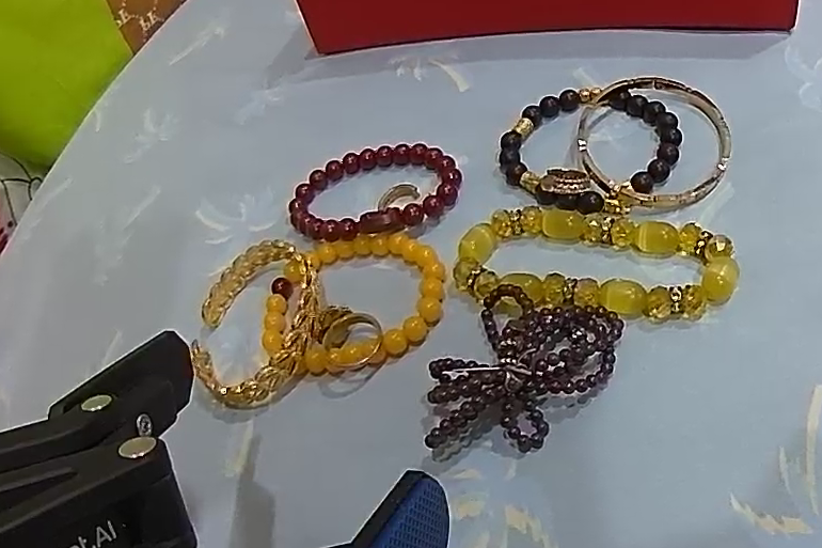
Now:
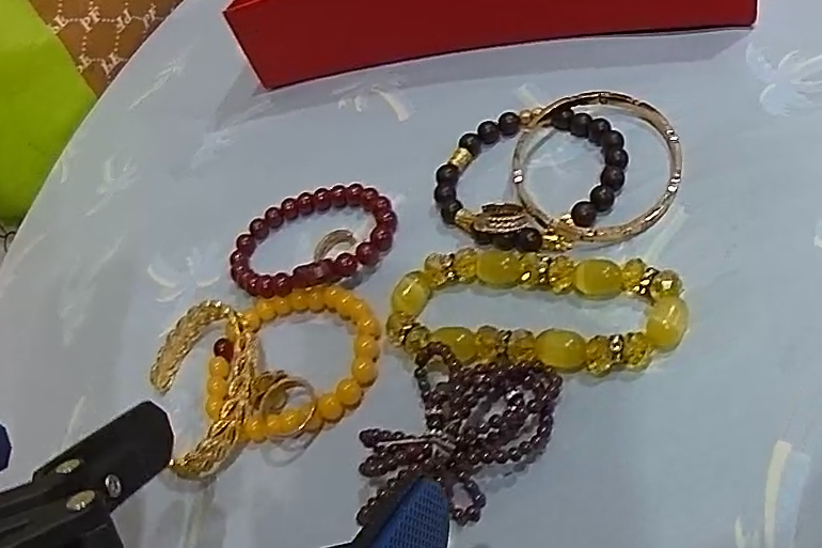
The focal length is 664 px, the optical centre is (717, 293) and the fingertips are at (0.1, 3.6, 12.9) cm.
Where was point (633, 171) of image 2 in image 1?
[686, 148]
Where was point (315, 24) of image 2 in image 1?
out of view
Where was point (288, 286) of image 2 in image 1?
[354, 231]
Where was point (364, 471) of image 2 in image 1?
[431, 399]
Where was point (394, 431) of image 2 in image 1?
[466, 360]
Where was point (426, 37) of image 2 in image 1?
[481, 17]
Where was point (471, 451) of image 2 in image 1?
[539, 381]
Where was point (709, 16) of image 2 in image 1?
[751, 19]
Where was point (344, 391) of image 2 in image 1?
[410, 328]
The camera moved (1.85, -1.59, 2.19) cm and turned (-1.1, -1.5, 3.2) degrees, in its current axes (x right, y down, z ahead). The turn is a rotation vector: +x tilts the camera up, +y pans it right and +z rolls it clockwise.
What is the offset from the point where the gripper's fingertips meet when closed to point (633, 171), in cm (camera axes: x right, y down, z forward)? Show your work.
Match in image 1: (686, 148)
Lens distortion: small
Corrected for the turn = (686, 148) rotated by (1.1, 1.5, -3.2) degrees = (695, 136)
Disparity in x = 695 - 633 = 62 px
Pixels from centre = 695 - 717 = -22 px
Depth = (focal length × move right - pixels from centre × move ahead) / disparity = (664 × 1.85 - (-22) × 2.19) / 62 = (1228.4 - (-48.18)) / 62 = 1276.58 / 62 = 20.6 cm
Right of the camera = (x - centre x) × depth / focal length = (633 - 717) × 20.6 / 664 = -2.6 cm
Down from the camera = (y - centre y) × depth / focal length = (171 - 293) × 20.6 / 664 = -3.8 cm
Offset = (right, down, depth) - fingertips = (-2.6, -3.8, 20.6) - (0.1, 3.6, 12.9) = (-2.7, -7.4, 7.7) cm
If I closed now, would that point be between the fingertips? no
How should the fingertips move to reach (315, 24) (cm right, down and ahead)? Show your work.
Match in image 1: out of view, so can't triangulate
Estimated depth ≈ 23.0 cm
Right of the camera ≈ -17.3 cm
Down from the camera ≈ -11.6 cm
Offset = (right, down, depth) - fingertips = (-17.3, -11.6, 23.0) - (0.1, 3.6, 12.9) = (-17.4, -15.2, 10.1) cm
If I closed now, would that point be between the fingertips? no
